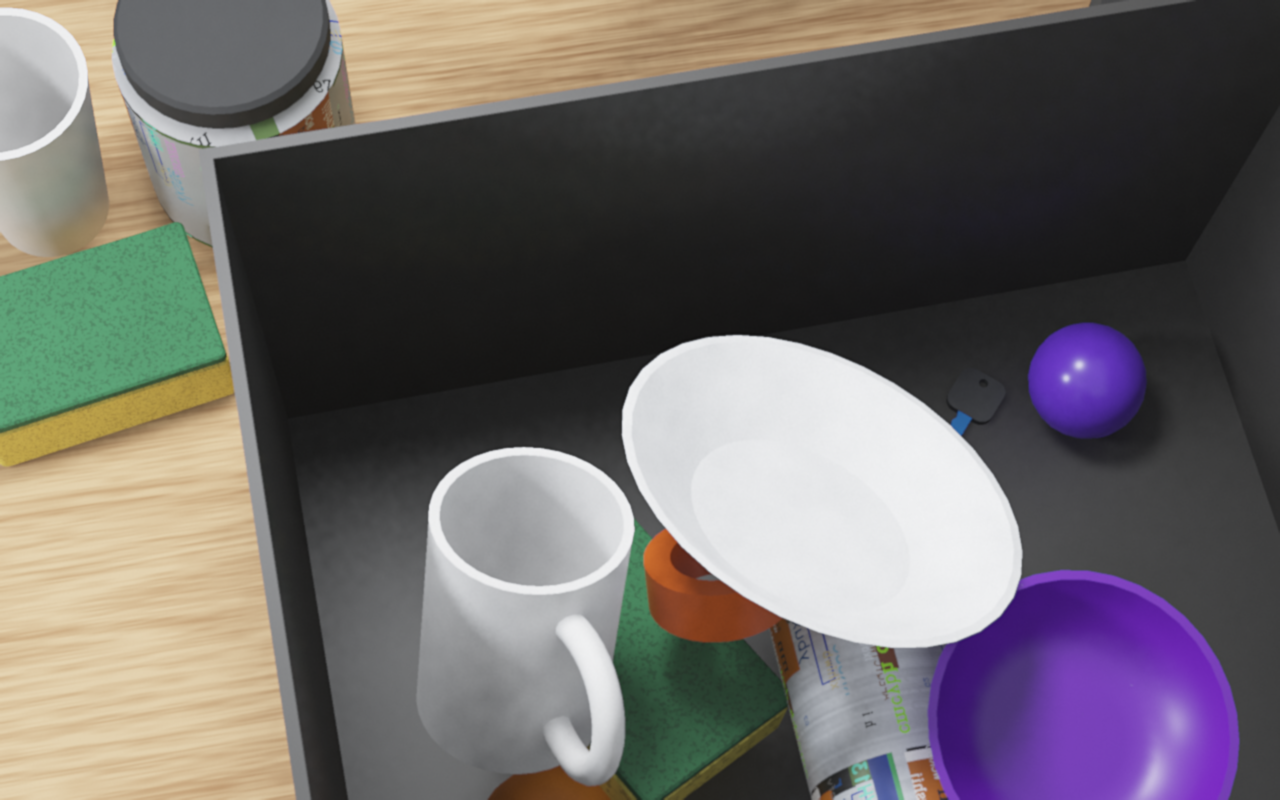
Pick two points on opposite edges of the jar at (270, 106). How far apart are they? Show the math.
Physical span ≈ 8.6 cm
Edge pixels: (133, 129), (350, 94)
Span in pixels = √((350 − 133)² + (129 − 94)²) = 220 px
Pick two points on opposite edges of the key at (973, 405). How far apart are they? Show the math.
Physical span ≈ 2.0 cm
Edge pixels: (950, 391), (991, 416)
Span in pixels = √((991 − 950)² + (416 − 391)²) = 48 px
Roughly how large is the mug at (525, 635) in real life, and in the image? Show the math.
Physical span ≈ 10.9 cm
Edge pixels: (516, 773), (539, 449)
Span in pixels = √((539 − 516)² + (773 − 449)²) = 325 px
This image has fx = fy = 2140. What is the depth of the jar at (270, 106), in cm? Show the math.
Depth = focal length × physical span / span in pixels = 2140 × 8.6 / 220 = 83.7 cm
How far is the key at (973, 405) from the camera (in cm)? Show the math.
Depth = focal length × physical span / span in pixels = 2140 × 2.0 / 48 = 89.2 cm
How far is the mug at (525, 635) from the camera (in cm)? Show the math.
Depth = focal length × physical span / span in pixels = 2140 × 10.9 / 325 = 71.8 cm
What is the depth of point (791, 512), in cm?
72.7
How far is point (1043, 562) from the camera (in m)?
0.87
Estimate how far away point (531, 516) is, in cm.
72.0
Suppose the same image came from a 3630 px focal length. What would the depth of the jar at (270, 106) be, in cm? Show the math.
Depth = focal length × physical span / span in pixels = 3630 × 8.6 / 220 = 141.9 cm
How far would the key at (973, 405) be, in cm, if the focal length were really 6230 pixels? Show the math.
Depth = focal length × physical span / span in pixels = 6230 × 2.0 / 48 = 259.6 cm
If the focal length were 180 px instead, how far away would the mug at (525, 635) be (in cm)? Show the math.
Depth = focal length × physical span / span in pixels = 180 × 10.9 / 325 = 6.0 cm
